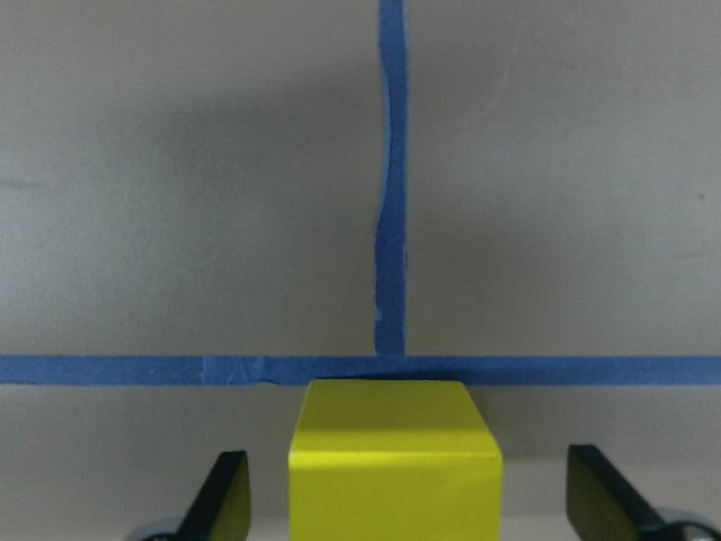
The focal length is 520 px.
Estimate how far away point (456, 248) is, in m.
0.167
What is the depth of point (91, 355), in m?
0.170
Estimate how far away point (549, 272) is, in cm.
16.8
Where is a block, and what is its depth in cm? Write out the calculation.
Pixel: (397, 461)
Opposite edges: (288, 460), (501, 460)
Size in the image = 501 - 288 = 213 px
Physical size: about 4.9 cm
Distance = focal length * physical size / size in the image = 520 * 4.9 / 213 = 12.0 cm
